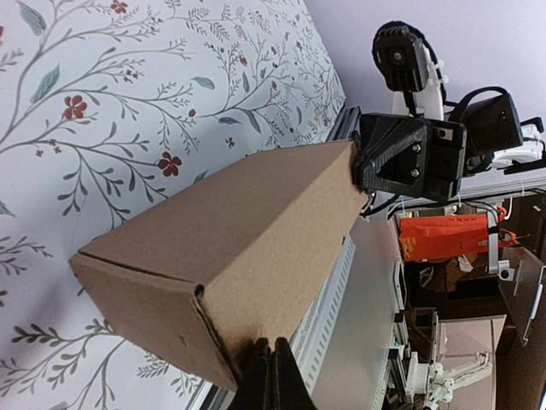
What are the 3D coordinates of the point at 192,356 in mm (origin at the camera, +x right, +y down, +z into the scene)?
(-28, 56, 91)

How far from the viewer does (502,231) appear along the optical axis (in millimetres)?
623

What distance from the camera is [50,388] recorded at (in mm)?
94

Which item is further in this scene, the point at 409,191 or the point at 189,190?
the point at 409,191

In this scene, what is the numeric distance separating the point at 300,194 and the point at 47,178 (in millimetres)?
126

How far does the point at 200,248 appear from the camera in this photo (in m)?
0.098

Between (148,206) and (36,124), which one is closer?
(36,124)

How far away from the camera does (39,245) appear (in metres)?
0.108

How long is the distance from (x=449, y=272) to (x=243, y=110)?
425.8 cm

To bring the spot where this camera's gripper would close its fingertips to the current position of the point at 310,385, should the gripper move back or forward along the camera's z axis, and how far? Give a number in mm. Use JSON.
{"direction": "back", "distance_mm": 19}

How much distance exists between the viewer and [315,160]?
18.0 cm

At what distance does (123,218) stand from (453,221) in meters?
0.921

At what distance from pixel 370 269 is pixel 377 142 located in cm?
39.0

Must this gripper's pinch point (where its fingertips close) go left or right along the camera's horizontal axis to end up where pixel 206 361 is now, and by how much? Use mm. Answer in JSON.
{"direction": "left", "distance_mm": 22}

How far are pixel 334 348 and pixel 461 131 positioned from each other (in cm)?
30.6

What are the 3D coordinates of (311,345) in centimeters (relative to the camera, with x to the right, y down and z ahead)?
(4.7, 16.3, 29.9)

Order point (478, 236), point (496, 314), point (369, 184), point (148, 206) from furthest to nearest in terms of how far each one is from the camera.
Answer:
point (496, 314)
point (478, 236)
point (369, 184)
point (148, 206)

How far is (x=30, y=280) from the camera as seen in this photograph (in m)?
0.101

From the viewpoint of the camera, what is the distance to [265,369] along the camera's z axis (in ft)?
0.243

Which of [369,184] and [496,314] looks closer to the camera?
[369,184]

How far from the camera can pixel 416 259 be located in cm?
87.6

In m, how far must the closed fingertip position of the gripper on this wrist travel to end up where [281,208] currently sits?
0.055

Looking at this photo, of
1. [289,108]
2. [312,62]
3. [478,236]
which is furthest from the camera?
[478,236]

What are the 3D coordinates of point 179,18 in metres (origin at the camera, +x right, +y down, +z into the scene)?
(-0.077, -0.154, 0.205)

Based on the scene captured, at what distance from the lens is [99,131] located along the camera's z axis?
144 mm

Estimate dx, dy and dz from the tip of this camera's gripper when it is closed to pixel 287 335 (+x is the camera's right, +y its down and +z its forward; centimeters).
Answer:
(0.7, 0.1, 1.6)

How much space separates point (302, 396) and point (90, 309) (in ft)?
0.391
